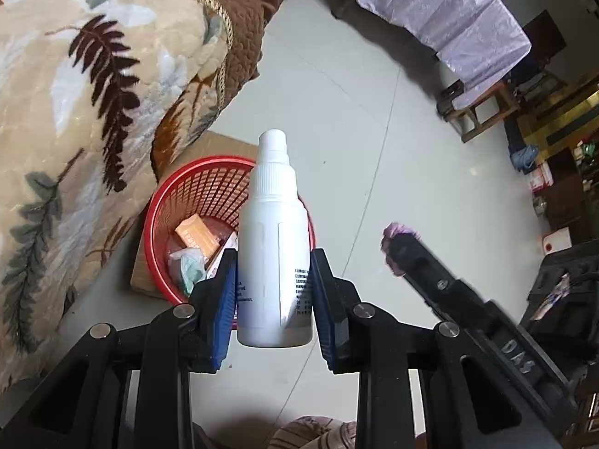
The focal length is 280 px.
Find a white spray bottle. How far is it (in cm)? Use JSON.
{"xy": [274, 294], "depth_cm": 10.1}
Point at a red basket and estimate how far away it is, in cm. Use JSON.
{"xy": [211, 188], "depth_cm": 39.9}
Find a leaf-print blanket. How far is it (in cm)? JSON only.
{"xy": [93, 63], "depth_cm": 19.9}
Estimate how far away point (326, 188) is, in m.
0.827
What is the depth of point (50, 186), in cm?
17.0
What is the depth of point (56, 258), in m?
0.210
